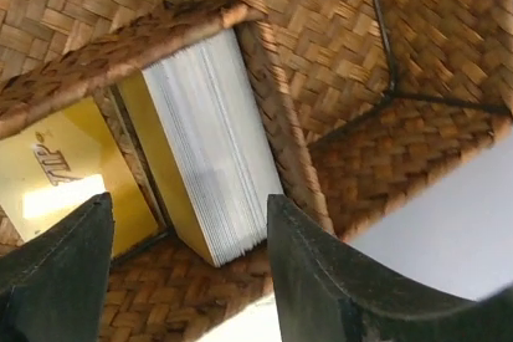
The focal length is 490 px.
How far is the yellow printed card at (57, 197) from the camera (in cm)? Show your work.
Actual size ≈ 5.4 cm
Opposite edges: (12, 221), (125, 163)
Apparent size = √((125 - 12)² + (221 - 163)²) = 127 px
Distance from the camera = focal length · actual size / apparent size = 490 · 5.4 / 127 = 20.8 cm
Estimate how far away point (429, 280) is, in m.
0.280
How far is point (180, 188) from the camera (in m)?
0.181
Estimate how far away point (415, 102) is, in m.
0.255
